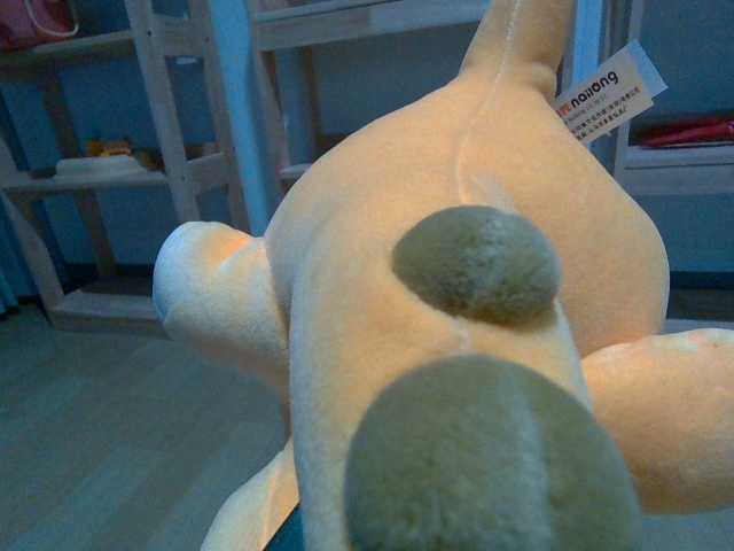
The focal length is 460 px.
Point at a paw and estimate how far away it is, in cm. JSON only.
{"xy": [475, 263], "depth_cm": 6.1}
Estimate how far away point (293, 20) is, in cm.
106.5
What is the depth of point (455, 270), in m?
0.06
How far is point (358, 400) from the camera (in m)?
0.06
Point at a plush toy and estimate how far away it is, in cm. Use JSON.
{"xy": [459, 287], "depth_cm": 6.1}
